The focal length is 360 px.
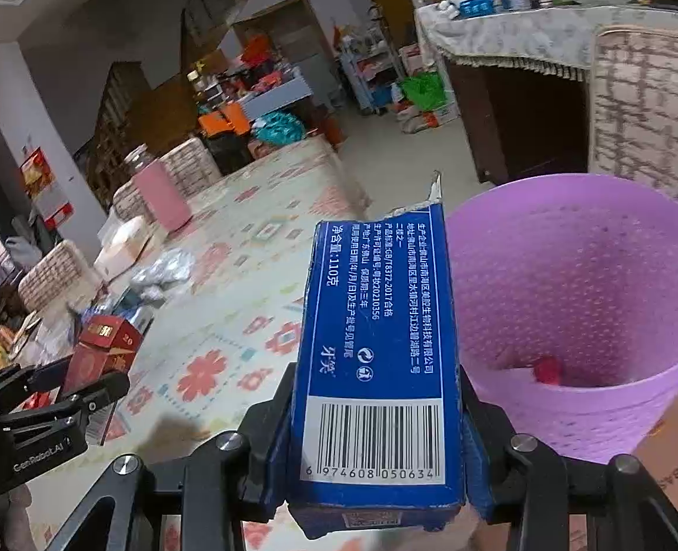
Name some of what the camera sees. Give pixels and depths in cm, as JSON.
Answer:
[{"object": "blue toothpaste box", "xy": [380, 355], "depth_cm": 9.7}, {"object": "purple perforated bin", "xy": [603, 307], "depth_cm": 28.5}]

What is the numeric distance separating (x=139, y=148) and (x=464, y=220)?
0.626m

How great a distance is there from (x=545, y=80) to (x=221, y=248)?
149.8 cm

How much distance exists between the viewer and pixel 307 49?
4.265 metres

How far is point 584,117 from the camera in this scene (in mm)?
1306

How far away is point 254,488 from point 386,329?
56 mm

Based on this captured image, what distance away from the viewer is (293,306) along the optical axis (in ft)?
0.992

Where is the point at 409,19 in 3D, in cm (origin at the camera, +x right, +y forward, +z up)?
(66.1, 300.7, 266.4)

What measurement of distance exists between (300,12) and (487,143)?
4.073 m

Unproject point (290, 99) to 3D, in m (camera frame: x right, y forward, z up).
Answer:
(-0.446, 2.833, 1.510)

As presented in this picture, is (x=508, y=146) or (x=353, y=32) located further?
(x=353, y=32)

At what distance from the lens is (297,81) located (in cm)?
279.2

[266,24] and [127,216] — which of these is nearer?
[127,216]

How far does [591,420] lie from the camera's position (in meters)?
0.131

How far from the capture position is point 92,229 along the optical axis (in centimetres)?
267.8

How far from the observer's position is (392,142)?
2.875 metres

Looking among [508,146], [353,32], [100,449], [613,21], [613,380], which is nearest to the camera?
[100,449]

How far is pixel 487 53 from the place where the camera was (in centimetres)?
106.0
